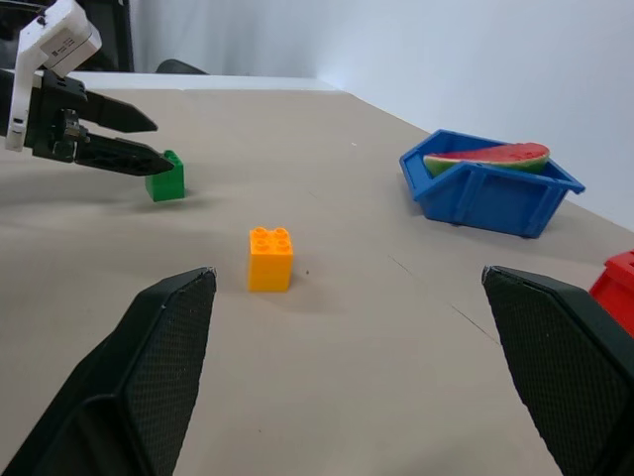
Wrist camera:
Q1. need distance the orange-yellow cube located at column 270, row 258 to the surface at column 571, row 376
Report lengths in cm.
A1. about 22.9 centimetres

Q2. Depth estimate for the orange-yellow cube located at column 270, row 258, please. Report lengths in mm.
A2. about 284 millimetres

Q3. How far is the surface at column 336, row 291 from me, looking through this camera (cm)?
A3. about 31.7 centimetres

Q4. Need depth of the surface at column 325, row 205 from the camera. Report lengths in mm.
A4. about 435 millimetres

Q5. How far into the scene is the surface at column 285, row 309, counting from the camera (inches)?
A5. about 11.4 inches

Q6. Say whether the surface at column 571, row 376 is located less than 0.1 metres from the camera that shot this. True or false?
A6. true

